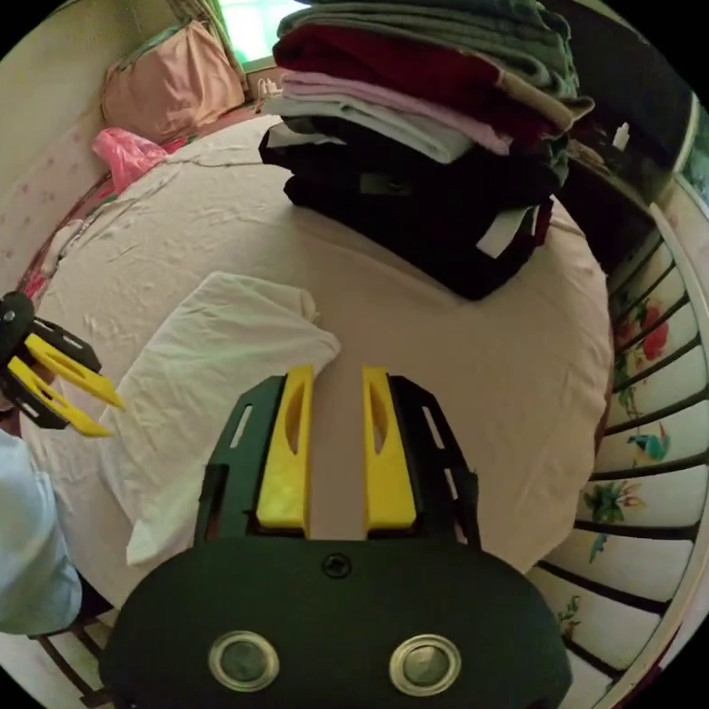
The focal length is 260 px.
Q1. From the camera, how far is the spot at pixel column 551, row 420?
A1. Approx. 18.9 centimeters

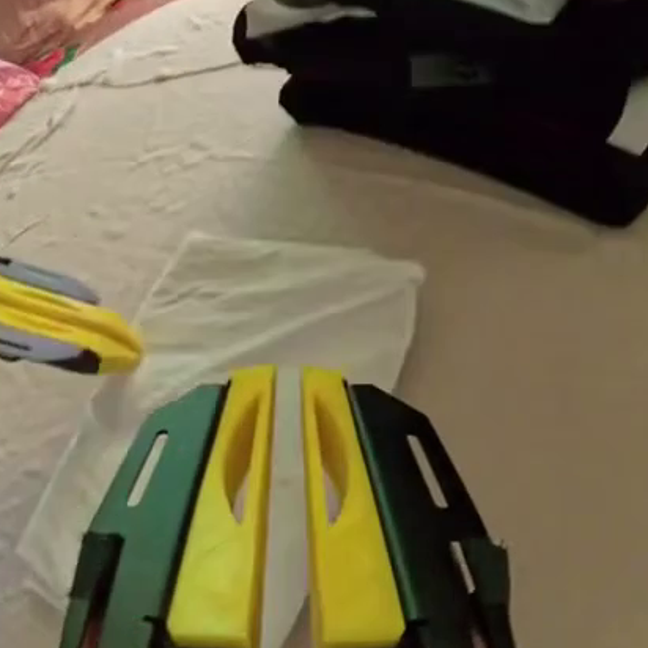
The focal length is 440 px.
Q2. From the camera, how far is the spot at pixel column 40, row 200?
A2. Approx. 45.6 centimeters

